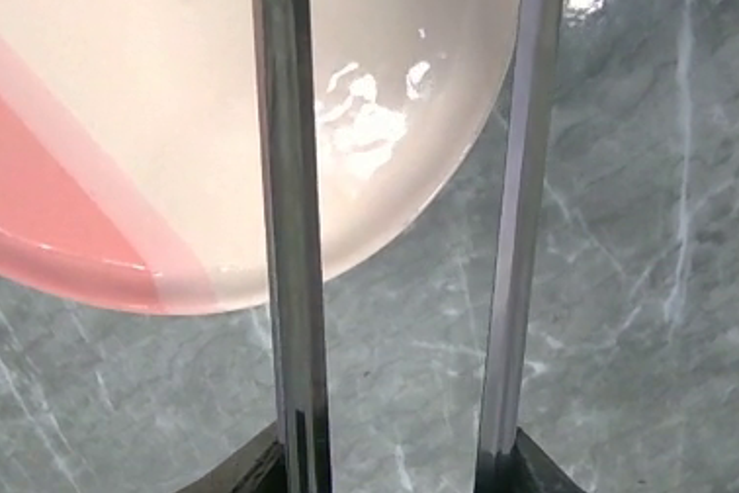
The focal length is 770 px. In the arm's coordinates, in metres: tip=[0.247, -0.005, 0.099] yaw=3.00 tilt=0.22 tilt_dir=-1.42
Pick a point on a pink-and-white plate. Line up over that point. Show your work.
Pink-and-white plate: at (102, 224)
Going straight down, the gripper lands at: (435, 206)
Error right in the image ≈ -0.096 m
Error up in the image ≈ -0.005 m
Image right, in the arm's axes = (cos(yaw), sin(yaw)) = (cos(3.00), sin(3.00)) = (-0.990, 0.141)
Image up, in the arm's axes = (-sin(yaw), cos(yaw)) = (-0.141, -0.990)
Move = error right · image right + error up · image up = -0.096 · (-0.990, 0.141) + (-0.005) · (-0.141, -0.990) = (0.096, -0.009) m
Target = tip + move = (0.247, -0.005) + (0.096, -0.009) = (0.343, -0.014) m
Distance to move = √(0.096² + (-0.009)²) = 0.096 m
Lined up before the move (within 0.02 m)? 0.096 ≥ 0.02, so no
